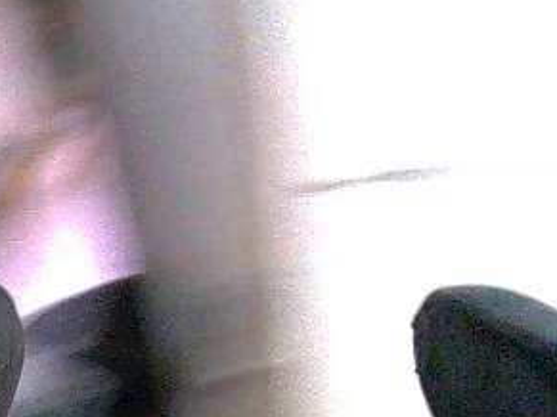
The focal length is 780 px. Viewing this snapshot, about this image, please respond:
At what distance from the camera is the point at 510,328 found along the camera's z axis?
0.086 metres

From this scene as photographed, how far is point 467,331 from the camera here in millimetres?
93

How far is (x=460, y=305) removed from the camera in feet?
0.318

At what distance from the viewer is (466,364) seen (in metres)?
0.095

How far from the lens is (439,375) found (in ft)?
0.328
